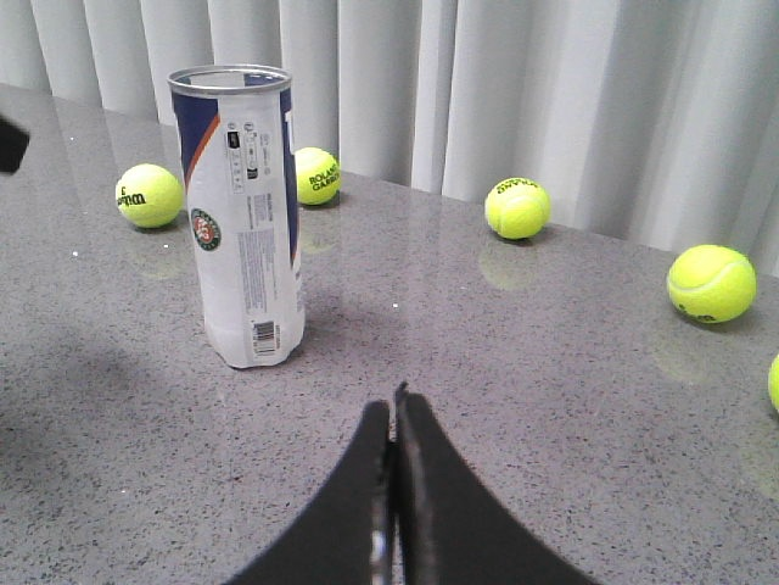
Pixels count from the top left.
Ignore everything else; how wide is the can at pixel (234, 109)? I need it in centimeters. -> About 7.1 centimeters.
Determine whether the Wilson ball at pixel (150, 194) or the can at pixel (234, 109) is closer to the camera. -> The can.
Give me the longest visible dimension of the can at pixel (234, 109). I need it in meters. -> About 0.212 meters.
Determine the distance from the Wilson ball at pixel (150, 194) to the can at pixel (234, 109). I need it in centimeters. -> About 31.7 centimeters.
